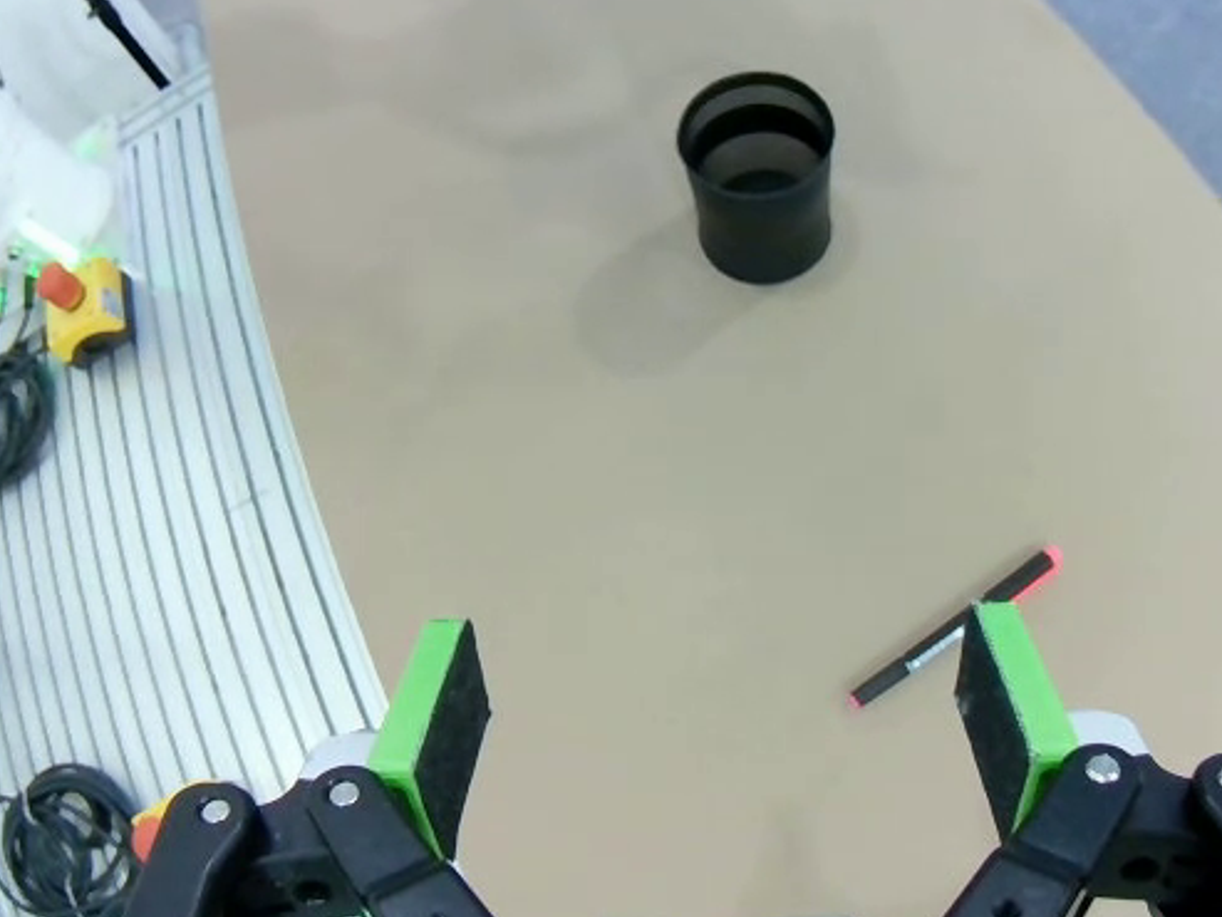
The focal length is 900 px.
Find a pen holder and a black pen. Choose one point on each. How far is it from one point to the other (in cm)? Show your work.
Pen holder: at (752, 132), depth ≈ 51.2 cm
Black pen: at (1044, 566), depth ≈ 44.8 cm
Offset across the image ≈ 28.7 cm
Depth offset = 51.2 - 44.8 = 6.4 cm
Distance = √(offset across the image² + depth offset²) = √(28.7² + 6.4²) = 29.4 cm
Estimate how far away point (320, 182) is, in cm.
60.2
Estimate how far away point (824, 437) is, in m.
0.496
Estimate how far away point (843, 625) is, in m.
0.457
